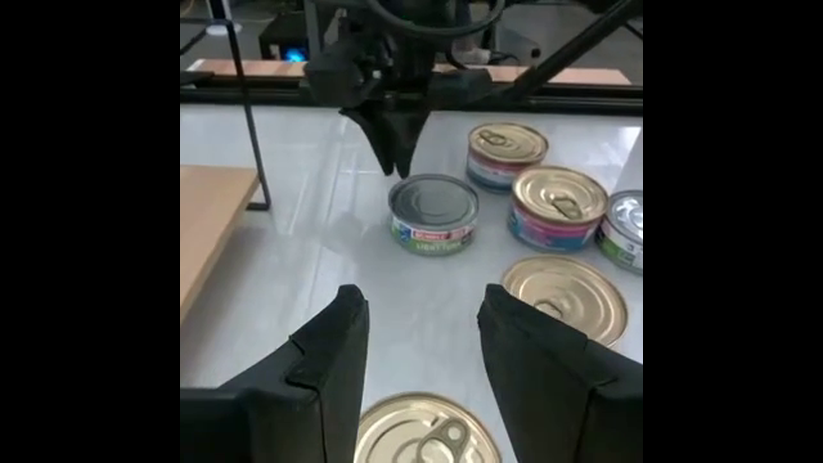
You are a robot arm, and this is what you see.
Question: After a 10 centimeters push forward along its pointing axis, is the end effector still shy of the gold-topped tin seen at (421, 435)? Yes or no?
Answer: No.

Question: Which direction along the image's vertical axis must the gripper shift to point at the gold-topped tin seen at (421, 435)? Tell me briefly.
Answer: Should be down.

